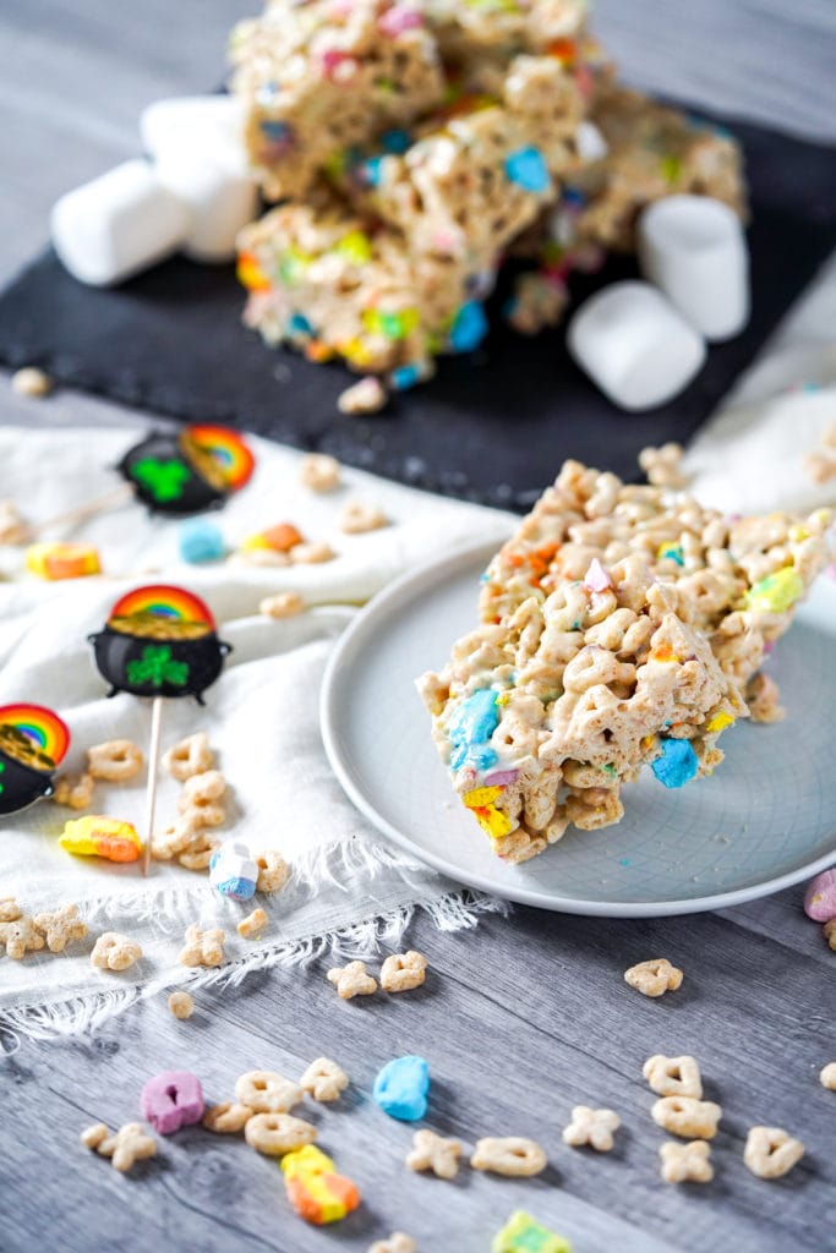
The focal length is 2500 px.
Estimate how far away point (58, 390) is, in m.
0.64
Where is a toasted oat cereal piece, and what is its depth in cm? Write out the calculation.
Position in the image: (509, 1156)
Opposite edges: (474, 1154), (546, 1159)
Apparent size = sqrt((546 - 474)^2 + (1159 - 1154)^2) = 72 px
Actual size ≈ 1.4 cm
Depth = focal length * actual size / apparent size = 2500 * 1.4 / 72 = 48.6 cm
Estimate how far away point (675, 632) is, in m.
0.48
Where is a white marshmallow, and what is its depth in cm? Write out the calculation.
Position in the image: (698, 261)
Opposite edges: (667, 197), (733, 334)
Apparent size = sqrt((733 - 667)^2 + (334 - 197)^2) = 152 px
Actual size ≈ 3.8 cm
Depth = focal length * actual size / apparent size = 2500 * 3.8 / 152 = 62.5 cm
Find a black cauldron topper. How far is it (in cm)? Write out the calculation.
Position in the image: (159, 644)
Opposite edges: (89, 639), (230, 649)
Apparent size = sqrt((230 - 89)^2 + (649 - 639)^2) = 141 px
Actual size ≈ 3.1 cm
Depth = focal length * actual size / apparent size = 2500 * 3.1 / 141 = 55.0 cm
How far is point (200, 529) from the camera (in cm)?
58.5
